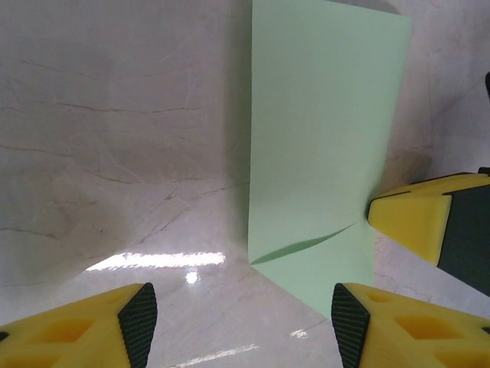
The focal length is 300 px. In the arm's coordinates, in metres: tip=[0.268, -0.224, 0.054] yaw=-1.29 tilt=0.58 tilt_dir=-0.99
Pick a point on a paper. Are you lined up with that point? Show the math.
Paper: pixel (329, 59)
Going straight down, the gripper lands at: (193, 248)
Gap right in the image ≈ 0.067 m
Gap up in the image ≈ 0.076 m
Image right, in the arm's axes = (cos(yaw), sin(yaw)) = (cos(-1.29), sin(-1.29)) = (0.277, -0.961)
Image up, in the arm's axes = (-sin(yaw), cos(yaw)) = (0.961, 0.277)
Move = gap right * image right + gap up * image up = 0.067 * (0.277, -0.961) + 0.076 * (0.961, 0.277) = (0.092, -0.043) m
Goal = tip + move = (0.268, -0.224) + (0.092, -0.043) = (0.360, -0.267) m
Distance to move = sqrt(0.092^2 + (-0.043)^2) = 0.102 m
Lined up (within 0.02 m)? 0.102 >= 0.02, so no
